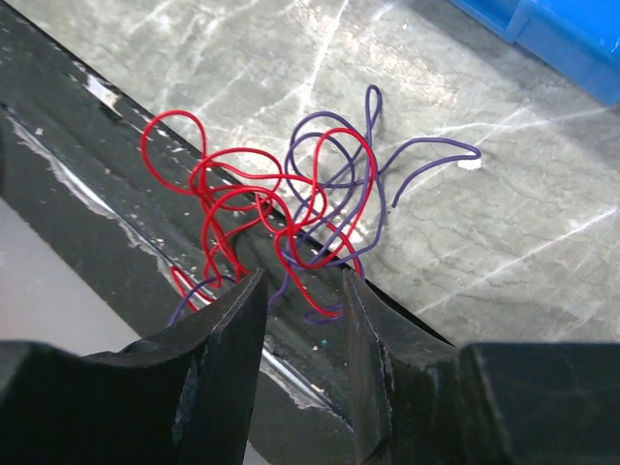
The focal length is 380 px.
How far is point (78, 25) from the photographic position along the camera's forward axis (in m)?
0.245

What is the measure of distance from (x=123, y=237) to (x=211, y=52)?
124mm

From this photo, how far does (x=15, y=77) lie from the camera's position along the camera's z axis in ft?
0.879

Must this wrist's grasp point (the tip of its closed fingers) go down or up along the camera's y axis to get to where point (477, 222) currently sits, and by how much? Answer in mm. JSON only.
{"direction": "up", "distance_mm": 22}

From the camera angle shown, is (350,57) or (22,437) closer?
(22,437)

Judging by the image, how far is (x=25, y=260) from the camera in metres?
0.272

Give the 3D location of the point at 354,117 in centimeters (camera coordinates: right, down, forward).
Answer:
(1.7, -5.5, 18.4)

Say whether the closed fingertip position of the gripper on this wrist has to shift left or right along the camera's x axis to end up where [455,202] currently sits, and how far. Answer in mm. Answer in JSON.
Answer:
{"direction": "right", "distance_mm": 67}

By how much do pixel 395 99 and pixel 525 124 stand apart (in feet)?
0.186

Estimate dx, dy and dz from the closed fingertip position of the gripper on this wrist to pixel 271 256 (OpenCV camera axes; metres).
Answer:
(-0.020, -0.005, 0.055)

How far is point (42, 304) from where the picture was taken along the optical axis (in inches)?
10.59

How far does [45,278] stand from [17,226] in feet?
0.148

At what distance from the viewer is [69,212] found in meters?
0.252

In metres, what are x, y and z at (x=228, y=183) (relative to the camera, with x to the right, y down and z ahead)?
(-0.050, -0.026, 0.211)

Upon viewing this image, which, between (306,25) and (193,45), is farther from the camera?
(193,45)

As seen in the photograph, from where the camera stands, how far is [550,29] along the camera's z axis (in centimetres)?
11.2

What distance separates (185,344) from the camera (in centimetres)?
7.7

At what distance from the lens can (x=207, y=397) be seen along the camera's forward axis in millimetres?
74

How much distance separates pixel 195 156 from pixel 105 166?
0.071m

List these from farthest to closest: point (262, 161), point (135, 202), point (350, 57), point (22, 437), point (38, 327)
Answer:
point (38, 327) → point (135, 202) → point (262, 161) → point (350, 57) → point (22, 437)

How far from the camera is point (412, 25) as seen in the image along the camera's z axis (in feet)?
0.564

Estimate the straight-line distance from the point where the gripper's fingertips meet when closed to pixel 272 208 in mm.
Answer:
65

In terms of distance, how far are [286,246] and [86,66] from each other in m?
0.184

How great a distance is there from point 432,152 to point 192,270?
0.484ft

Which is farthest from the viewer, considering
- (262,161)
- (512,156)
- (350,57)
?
(262,161)

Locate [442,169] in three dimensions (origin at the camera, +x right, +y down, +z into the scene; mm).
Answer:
(56, -28, 171)

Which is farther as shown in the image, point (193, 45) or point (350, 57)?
point (193, 45)
